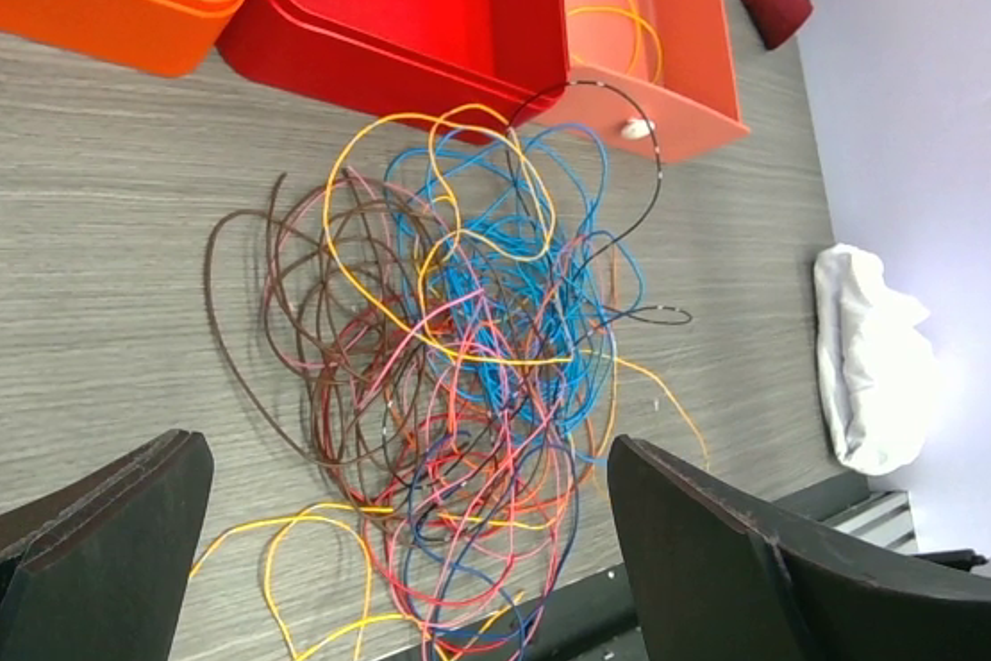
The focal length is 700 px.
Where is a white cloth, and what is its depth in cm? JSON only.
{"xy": [879, 384], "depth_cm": 61.9}
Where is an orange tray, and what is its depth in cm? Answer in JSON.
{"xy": [138, 0], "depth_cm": 26.0}
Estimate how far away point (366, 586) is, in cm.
33.8
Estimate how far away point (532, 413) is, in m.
0.397
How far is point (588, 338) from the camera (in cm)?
45.9
